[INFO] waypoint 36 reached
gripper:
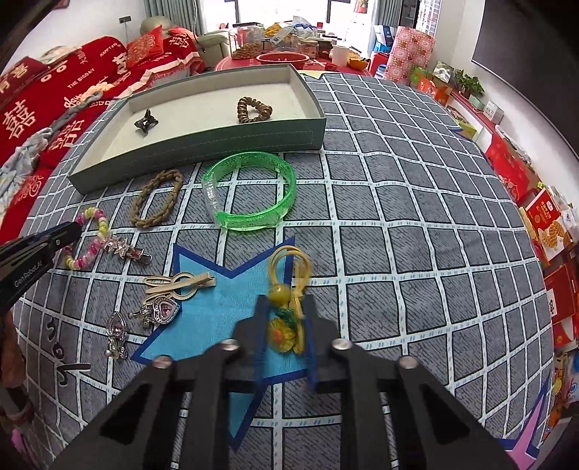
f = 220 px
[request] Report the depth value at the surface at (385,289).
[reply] 5 inches
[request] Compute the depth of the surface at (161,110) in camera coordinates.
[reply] 10 inches
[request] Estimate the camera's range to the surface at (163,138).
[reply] 9 inches
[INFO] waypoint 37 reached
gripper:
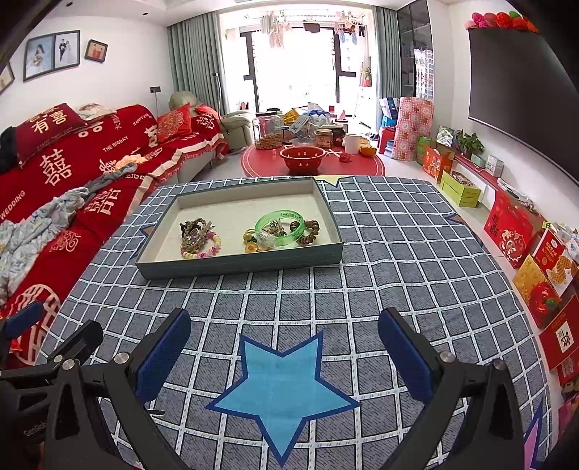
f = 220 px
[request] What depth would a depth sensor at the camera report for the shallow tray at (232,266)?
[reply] 11 inches
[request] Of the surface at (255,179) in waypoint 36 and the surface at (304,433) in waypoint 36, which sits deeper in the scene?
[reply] the surface at (255,179) in waypoint 36
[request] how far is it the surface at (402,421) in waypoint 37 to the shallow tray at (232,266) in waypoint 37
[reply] 10 inches
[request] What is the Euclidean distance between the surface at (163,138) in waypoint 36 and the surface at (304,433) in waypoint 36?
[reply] 12 inches
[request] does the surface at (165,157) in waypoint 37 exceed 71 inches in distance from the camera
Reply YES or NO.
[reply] NO
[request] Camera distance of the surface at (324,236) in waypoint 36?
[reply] 6 inches
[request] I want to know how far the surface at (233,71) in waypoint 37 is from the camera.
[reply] 121 inches
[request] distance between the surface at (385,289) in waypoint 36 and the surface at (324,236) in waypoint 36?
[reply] 2 inches
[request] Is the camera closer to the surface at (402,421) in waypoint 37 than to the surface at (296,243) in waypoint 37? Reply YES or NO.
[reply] YES
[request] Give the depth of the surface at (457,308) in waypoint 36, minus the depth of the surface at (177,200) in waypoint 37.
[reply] -12 inches
